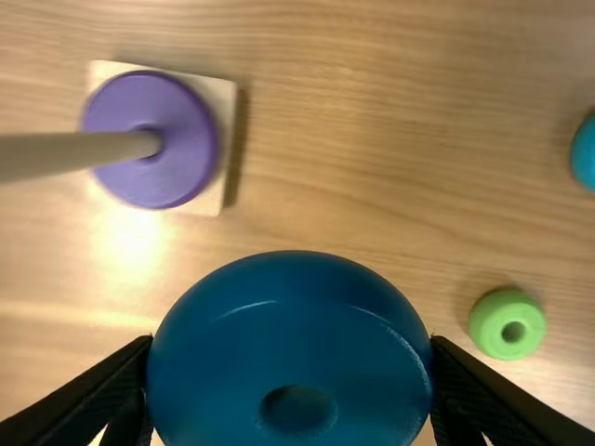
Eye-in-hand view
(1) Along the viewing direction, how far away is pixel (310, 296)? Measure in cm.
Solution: Its depth is about 6.9 centimetres.
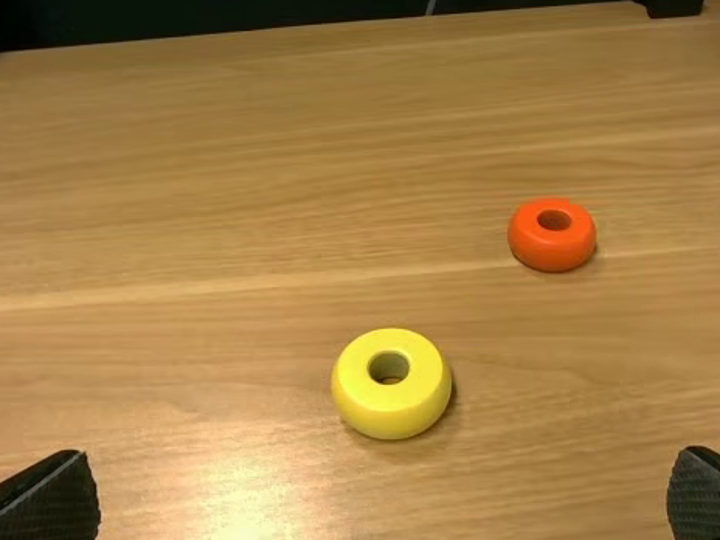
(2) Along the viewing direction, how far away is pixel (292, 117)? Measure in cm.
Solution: Its depth is about 44.4 centimetres.
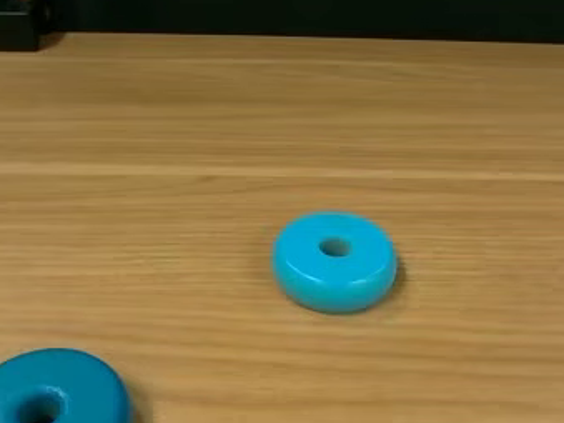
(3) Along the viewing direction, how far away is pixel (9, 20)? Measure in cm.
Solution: Its depth is about 54.8 centimetres.
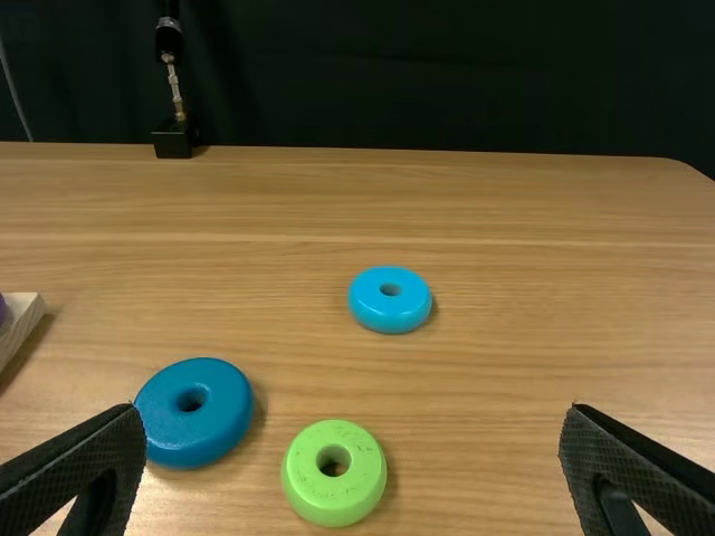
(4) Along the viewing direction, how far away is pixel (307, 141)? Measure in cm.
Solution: Its depth is about 69.5 centimetres.
